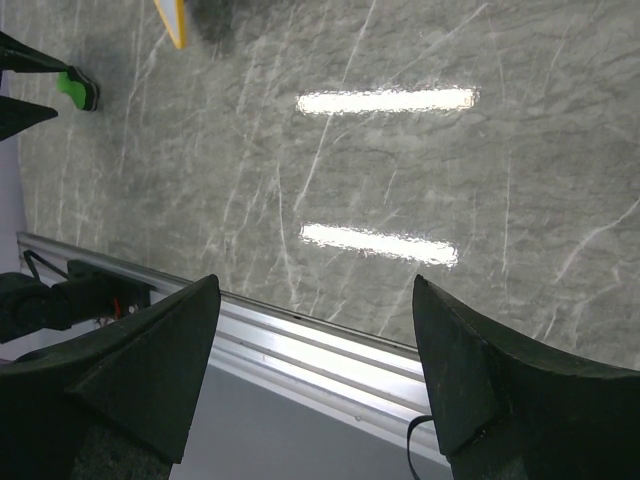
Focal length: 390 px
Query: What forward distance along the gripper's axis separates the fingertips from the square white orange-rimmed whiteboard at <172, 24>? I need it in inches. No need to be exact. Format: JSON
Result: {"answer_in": 12}
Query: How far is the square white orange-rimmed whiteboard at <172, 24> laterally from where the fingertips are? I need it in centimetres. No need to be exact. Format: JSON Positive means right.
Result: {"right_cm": -14}
